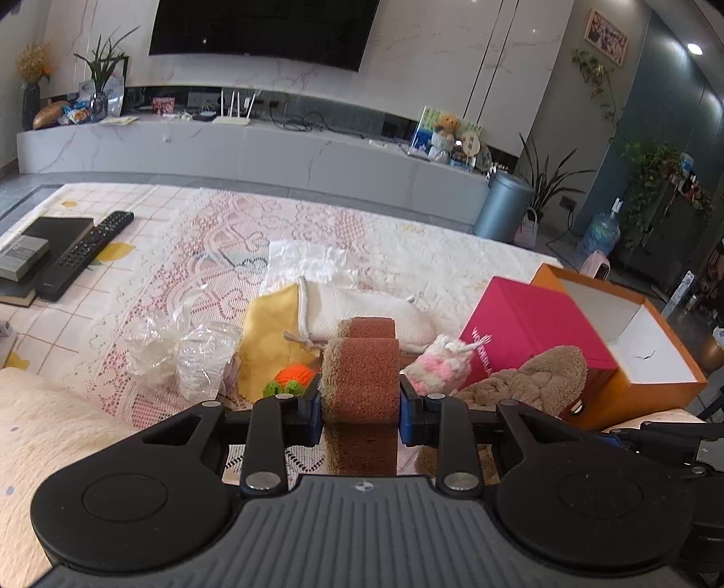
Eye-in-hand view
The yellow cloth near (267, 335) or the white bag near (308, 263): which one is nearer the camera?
yellow cloth
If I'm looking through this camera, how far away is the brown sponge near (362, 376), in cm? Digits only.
12.6
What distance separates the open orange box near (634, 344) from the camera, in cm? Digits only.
47.2
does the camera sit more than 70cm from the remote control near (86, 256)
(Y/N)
N.
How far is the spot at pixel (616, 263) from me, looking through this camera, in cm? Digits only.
229.6
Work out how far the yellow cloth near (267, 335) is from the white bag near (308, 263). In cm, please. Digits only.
12.8
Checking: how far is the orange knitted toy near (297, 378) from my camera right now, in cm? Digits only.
26.2
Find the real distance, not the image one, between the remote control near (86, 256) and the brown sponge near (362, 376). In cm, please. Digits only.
42.9
